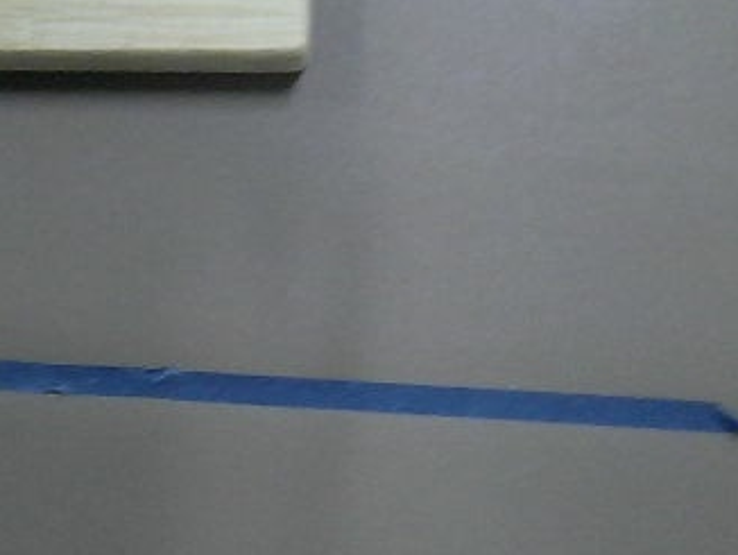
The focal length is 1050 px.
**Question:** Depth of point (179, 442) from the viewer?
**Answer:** ~33.1 centimeters.

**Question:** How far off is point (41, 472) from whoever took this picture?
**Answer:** ~32.6 centimeters.

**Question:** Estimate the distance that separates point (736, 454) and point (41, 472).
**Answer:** ~22.2 centimeters.

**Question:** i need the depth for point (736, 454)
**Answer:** ~34.6 centimeters.

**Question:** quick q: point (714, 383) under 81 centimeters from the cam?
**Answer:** Yes.

